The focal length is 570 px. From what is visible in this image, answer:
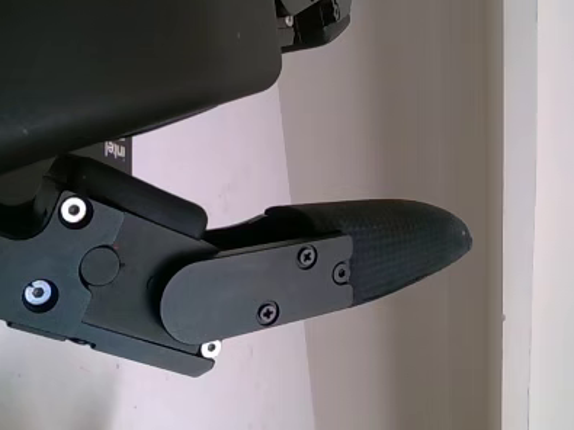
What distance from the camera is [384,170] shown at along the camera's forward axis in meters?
0.48

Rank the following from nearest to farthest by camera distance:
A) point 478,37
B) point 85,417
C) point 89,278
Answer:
point 89,278 < point 85,417 < point 478,37

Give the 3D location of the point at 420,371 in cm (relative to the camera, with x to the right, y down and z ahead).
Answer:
(12.0, 14.1, 53.4)

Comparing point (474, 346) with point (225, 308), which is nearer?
point (225, 308)

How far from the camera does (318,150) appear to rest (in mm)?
488

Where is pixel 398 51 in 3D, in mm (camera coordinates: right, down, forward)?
(85, -125, 443)

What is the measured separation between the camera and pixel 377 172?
0.48m

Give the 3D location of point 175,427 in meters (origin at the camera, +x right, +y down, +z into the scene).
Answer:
(-0.055, 0.105, 0.277)

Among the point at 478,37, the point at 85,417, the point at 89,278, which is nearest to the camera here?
the point at 89,278

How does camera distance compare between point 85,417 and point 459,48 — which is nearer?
point 85,417

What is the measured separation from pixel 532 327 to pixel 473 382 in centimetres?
7.3

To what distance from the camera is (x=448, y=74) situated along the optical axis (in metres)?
0.44

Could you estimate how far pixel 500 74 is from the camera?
42.2 cm

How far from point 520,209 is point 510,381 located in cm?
15.4

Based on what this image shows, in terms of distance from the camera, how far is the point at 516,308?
478 millimetres

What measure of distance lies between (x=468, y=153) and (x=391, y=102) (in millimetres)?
71

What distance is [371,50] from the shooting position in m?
0.45

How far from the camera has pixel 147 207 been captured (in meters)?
0.08

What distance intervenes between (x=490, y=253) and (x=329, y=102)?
6.98 inches

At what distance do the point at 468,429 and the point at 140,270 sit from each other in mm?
527

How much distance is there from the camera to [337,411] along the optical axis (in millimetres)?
574

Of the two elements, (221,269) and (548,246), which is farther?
(548,246)

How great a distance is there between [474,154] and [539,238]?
8.5cm
